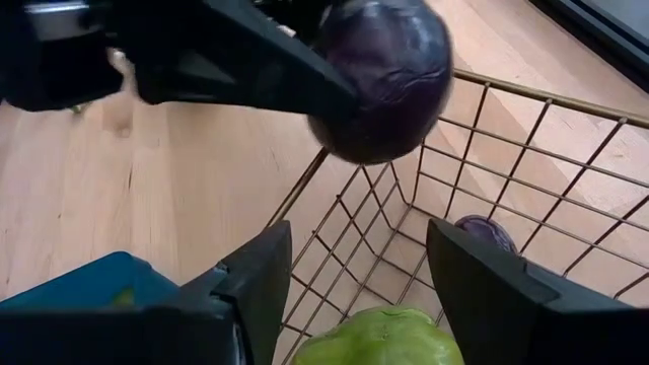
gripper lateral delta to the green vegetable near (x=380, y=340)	Right: 20 mm
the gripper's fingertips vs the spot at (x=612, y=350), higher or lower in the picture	Higher
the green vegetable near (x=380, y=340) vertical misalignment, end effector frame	Down: 88 mm
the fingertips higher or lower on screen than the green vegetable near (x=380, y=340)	Higher
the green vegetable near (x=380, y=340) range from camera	179 mm
